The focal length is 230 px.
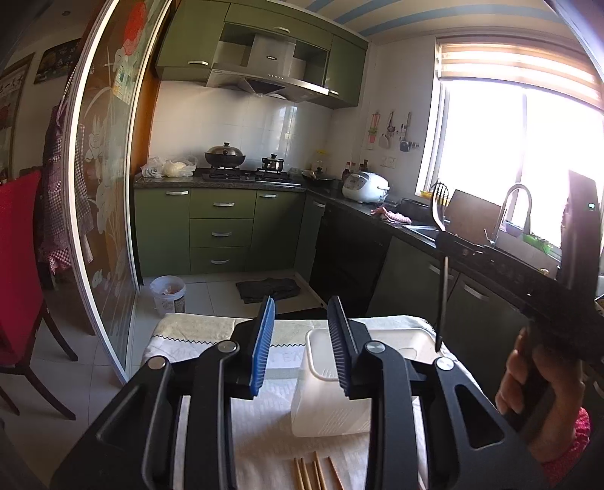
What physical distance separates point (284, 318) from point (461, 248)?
144.9cm

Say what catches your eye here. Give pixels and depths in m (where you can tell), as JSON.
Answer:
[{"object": "white utensil holder", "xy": [332, 392], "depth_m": 0.168}, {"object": "glass sliding door", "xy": [105, 225]}, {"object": "red chair", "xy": [19, 245]}, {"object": "pale cloth", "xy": [211, 332], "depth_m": 0.380}]

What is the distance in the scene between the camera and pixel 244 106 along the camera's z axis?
5.761ft

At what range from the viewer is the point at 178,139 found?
1.623 meters

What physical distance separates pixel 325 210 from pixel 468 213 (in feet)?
3.091

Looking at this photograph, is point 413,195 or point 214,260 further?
point 214,260

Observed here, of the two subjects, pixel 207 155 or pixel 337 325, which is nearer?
pixel 337 325

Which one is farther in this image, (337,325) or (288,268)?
(288,268)

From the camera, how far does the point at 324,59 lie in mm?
1547

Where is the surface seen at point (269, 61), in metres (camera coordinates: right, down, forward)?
(-0.243, -1.481, 1.407)

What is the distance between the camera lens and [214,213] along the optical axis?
151.9 centimetres

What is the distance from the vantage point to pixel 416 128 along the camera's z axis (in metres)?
1.430

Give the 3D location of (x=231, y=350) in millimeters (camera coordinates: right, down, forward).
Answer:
(-24, 37, 75)

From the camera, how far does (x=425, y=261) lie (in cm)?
90.0

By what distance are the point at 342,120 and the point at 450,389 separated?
2429mm

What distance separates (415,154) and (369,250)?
89.6 cm

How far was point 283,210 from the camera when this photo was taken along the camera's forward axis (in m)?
1.749

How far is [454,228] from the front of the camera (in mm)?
1182
